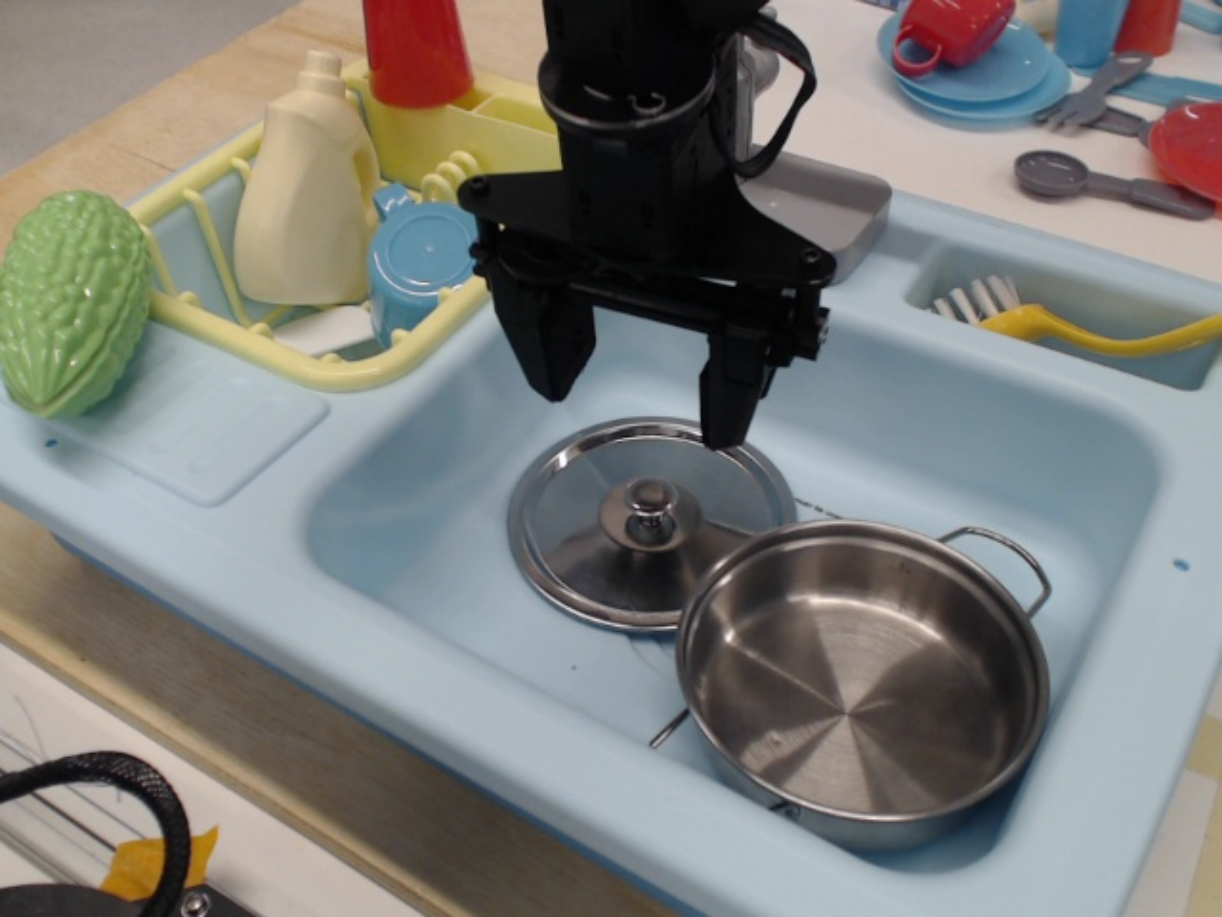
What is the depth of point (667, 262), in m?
0.285
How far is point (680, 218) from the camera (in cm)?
28.1
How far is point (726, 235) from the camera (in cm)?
28.9
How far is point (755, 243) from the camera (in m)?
0.286
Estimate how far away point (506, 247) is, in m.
0.313
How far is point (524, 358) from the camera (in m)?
0.335
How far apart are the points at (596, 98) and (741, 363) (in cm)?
7.8
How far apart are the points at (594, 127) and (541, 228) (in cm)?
5.1
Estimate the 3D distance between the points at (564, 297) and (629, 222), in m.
0.061
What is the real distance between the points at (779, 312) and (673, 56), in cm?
7.3
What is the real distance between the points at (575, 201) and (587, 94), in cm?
3.2
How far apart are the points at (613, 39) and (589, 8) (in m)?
0.008
